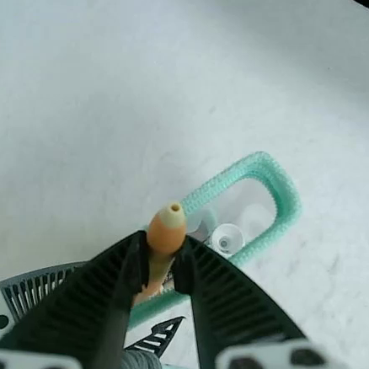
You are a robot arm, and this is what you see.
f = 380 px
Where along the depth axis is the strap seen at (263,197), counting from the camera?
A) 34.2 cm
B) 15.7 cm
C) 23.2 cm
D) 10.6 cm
A)
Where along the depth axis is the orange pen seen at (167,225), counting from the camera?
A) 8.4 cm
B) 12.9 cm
B)
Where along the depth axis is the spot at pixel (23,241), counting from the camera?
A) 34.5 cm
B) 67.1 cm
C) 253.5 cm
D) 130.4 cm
A)
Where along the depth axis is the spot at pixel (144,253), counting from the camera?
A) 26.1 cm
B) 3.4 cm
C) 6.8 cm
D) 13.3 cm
D)
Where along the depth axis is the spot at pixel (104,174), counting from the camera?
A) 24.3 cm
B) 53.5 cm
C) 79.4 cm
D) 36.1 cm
D)
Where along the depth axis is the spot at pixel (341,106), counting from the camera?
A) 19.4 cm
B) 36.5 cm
B)
